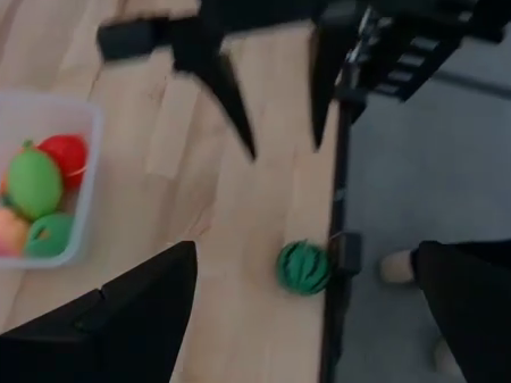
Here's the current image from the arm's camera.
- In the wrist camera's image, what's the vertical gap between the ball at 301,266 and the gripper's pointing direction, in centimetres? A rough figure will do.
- down: 15 centimetres
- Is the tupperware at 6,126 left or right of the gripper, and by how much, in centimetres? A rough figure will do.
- left: 31 centimetres
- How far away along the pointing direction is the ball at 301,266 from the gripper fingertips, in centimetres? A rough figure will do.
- 26 centimetres
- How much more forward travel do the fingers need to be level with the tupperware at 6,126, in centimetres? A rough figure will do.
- 30 centimetres
